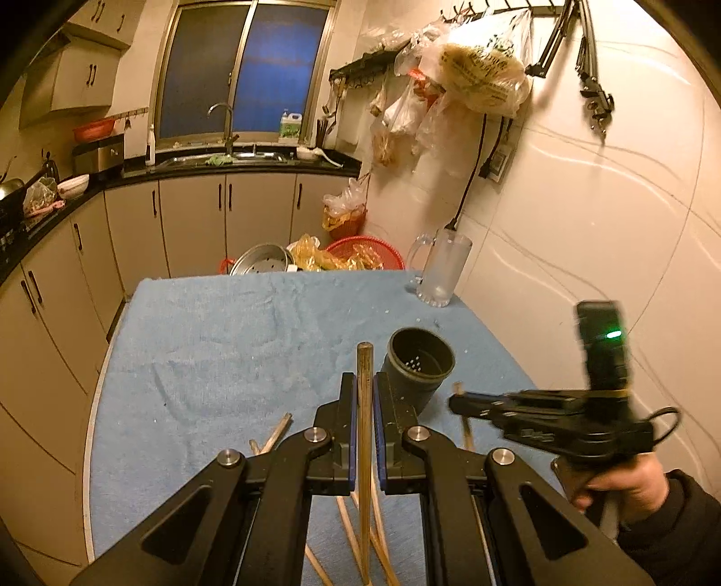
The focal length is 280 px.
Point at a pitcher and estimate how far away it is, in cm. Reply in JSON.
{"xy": [451, 247], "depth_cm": 50.0}
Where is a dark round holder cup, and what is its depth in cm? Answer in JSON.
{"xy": [419, 361], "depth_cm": 35.6}
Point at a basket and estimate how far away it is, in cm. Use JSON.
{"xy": [341, 249], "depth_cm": 103.9}
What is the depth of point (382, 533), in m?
0.214
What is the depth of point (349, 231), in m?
1.349
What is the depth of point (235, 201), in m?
1.234
